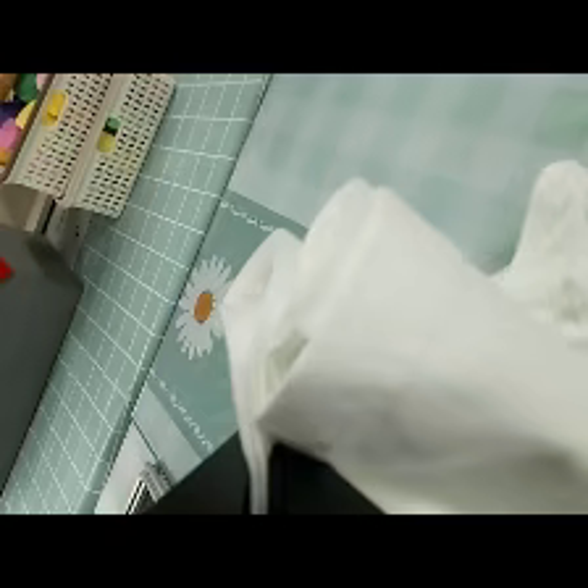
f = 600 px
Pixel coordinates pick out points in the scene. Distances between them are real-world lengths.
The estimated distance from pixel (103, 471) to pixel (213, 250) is 353 millimetres.
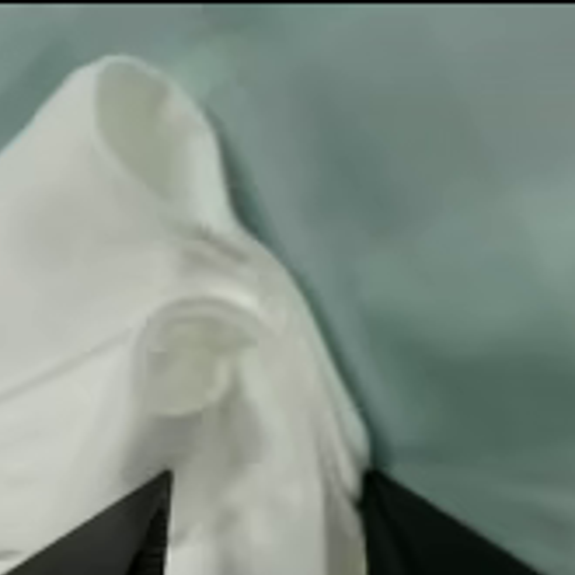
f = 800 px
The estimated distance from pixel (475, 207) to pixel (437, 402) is 41 millimetres.
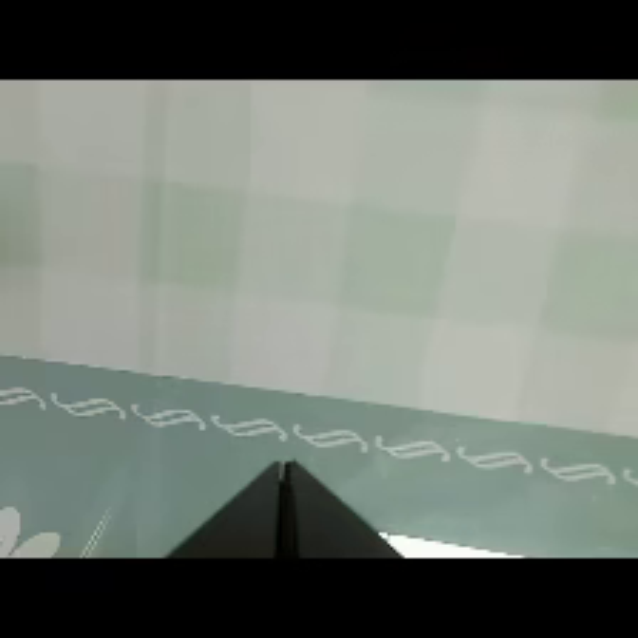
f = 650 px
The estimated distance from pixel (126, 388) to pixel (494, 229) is 173 millimetres.
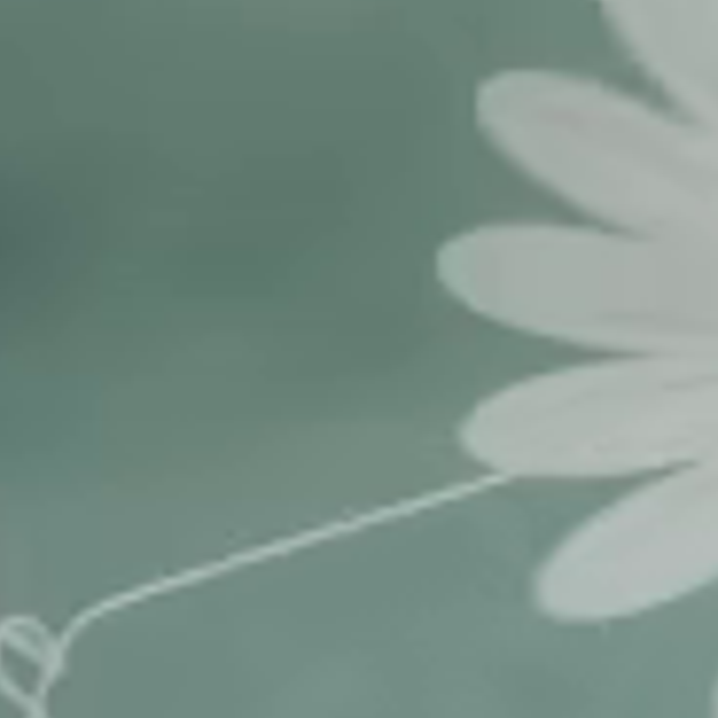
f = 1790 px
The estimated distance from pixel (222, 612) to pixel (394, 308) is 49 millimetres.
